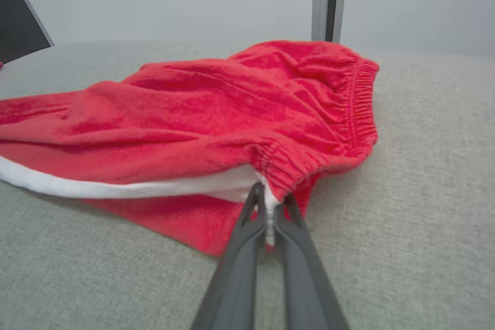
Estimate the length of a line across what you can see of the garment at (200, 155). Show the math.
True size ~ 24.2 cm
Opposite edges: (25, 187), (374, 124)
Apparent size = sqrt((374 - 25)**2 + (187 - 124)**2) = 355 px
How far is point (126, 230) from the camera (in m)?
0.143
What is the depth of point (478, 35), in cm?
49.9
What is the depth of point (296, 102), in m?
0.159
